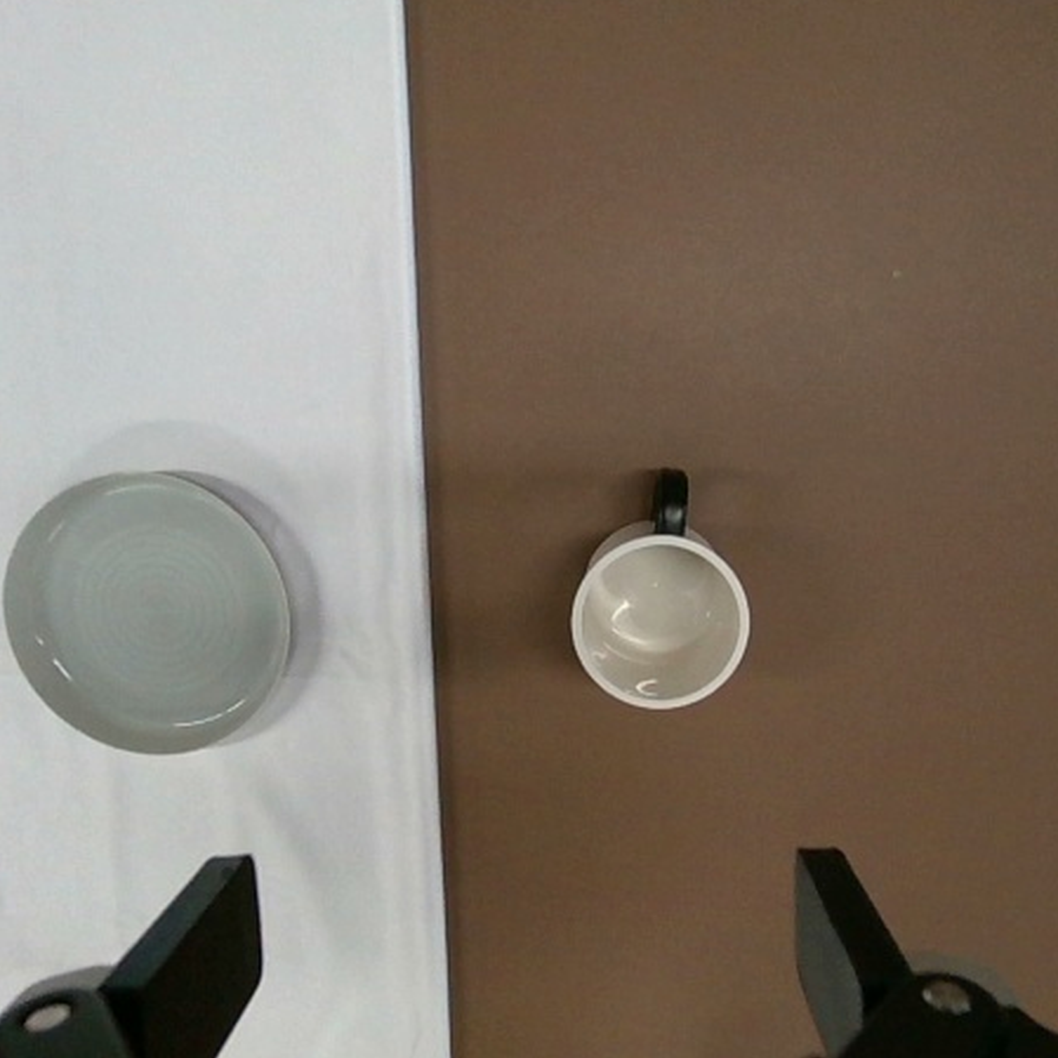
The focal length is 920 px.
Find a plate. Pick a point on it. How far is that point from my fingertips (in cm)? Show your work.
Where the fingertips would meet: pixel (528, 868), depth ≈ 16.4 cm
Plate: pixel (144, 590), depth ≈ 58.1 cm
Forward = object depth - fingertip depth = 58.1 - 16.4 = 41.7 cm
Right of the fingertips ≈ -27.3 cm
Down from the fingertips ≈ -2.5 cm
Distance = √(forward² + right² + down²) = √(41.7² + (-27.3)² + (-2.5)²) = 49.9 cm
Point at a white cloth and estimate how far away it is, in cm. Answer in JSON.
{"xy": [135, 177], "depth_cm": 54.2}
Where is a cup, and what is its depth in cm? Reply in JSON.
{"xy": [658, 609], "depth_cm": 56.9}
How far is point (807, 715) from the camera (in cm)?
57.9
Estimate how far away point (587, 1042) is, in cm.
62.6
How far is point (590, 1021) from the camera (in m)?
0.62
